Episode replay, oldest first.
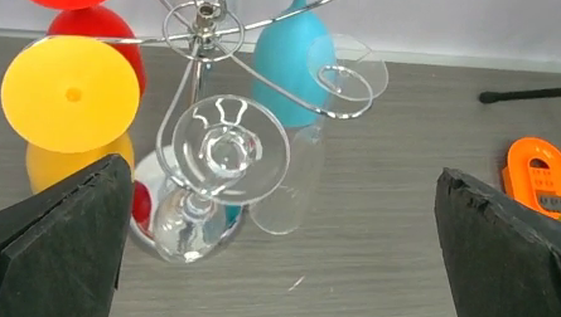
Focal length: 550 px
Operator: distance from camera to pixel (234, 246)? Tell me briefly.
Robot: 651 mm from the camera.
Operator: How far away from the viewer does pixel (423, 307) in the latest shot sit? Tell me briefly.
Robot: About 657 mm from the camera.
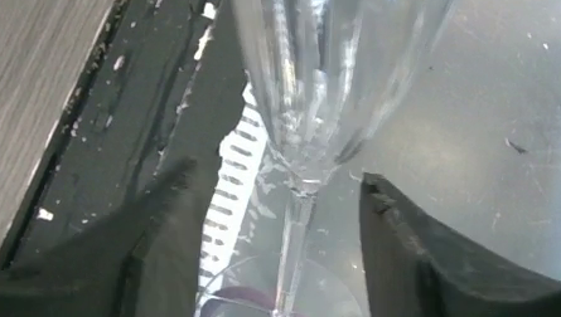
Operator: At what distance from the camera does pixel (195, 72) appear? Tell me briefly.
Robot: Maybe 385 mm.
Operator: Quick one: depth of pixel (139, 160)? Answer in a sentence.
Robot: It's 363 mm away.
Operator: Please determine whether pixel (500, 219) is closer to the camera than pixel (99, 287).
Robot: Nope
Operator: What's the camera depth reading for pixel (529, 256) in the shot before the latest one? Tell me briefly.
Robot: Estimated at 92 mm.
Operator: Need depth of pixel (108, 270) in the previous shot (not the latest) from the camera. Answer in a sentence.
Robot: That's 134 mm.
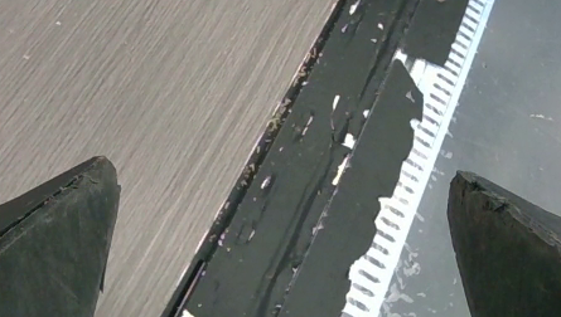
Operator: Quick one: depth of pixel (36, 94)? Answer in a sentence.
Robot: Its depth is about 383 mm.
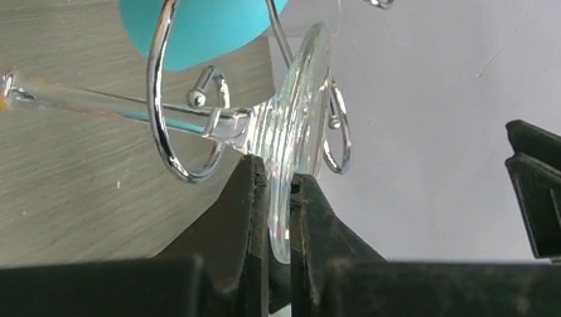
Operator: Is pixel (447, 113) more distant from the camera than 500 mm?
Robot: Yep
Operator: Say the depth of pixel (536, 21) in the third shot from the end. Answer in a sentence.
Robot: It's about 549 mm away.
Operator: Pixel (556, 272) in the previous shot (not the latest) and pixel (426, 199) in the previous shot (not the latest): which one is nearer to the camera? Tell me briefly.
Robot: Closer: pixel (556, 272) in the previous shot (not the latest)
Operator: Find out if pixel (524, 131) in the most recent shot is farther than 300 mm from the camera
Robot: Yep
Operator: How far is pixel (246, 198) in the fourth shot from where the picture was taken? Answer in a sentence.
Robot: It's 116 mm away.
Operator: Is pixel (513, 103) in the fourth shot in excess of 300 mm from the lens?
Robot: Yep
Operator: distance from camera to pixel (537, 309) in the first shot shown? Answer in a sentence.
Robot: It's about 89 mm away.
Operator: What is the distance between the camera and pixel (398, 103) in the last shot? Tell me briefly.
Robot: Roughly 822 mm from the viewpoint.
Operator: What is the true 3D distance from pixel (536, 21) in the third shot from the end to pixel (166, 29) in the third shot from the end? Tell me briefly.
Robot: About 390 mm.
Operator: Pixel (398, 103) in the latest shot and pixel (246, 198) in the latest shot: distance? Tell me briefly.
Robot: 736 mm
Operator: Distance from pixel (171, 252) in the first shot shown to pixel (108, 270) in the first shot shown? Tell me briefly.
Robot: Approximately 505 mm.
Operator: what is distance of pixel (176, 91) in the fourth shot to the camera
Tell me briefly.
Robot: About 654 mm.
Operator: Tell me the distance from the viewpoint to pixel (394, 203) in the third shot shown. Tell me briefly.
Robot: Approximately 431 mm.
